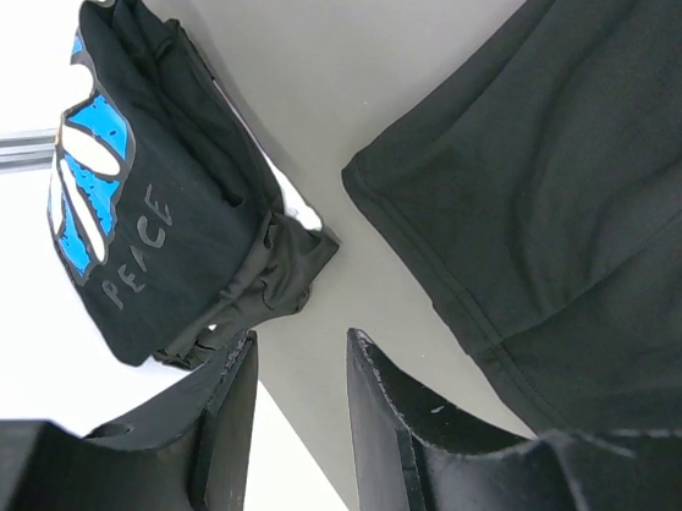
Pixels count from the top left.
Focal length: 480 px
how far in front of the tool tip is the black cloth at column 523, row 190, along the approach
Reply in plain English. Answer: Still 101 millimetres.
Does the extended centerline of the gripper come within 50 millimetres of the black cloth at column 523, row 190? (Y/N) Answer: N
